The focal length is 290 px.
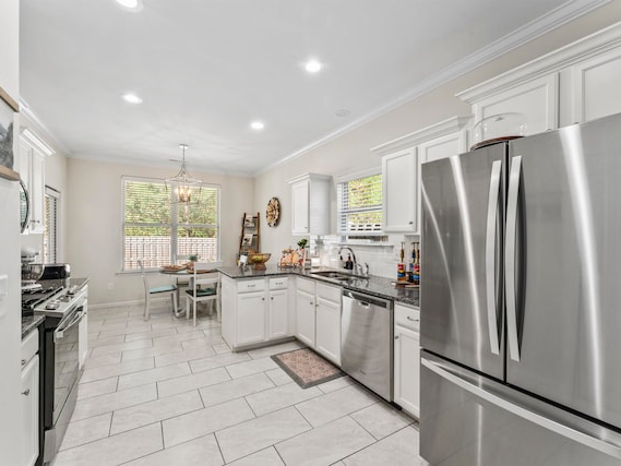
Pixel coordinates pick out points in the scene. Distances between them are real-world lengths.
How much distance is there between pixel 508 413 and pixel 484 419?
15 cm

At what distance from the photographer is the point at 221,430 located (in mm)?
2144

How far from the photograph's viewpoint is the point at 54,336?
176cm

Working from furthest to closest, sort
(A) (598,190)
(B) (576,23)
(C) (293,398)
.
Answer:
(C) (293,398) > (B) (576,23) > (A) (598,190)

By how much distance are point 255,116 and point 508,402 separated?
3560 millimetres

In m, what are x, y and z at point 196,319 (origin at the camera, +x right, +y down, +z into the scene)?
(-1.91, 1.44, 4.91)

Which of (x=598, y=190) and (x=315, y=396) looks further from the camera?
(x=315, y=396)

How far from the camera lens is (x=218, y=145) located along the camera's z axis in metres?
4.81

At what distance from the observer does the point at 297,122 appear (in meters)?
3.87

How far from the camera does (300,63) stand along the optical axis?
99.6 inches

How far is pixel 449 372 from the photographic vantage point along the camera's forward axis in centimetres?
166

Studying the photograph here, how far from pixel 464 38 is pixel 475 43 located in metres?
0.12

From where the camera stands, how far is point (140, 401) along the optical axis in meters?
2.50

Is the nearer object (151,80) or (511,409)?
(511,409)

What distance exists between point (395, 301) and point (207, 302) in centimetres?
446

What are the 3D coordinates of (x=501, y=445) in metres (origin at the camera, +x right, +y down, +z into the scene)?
(0.91, 1.01, 1.40)

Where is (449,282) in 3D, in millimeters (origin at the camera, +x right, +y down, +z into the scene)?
(779, 277, 1662)

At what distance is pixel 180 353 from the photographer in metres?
3.51

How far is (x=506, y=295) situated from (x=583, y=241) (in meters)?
0.36

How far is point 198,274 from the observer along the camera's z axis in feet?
15.7

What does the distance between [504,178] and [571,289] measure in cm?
55

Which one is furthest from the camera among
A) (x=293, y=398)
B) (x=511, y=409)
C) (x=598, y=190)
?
(x=293, y=398)
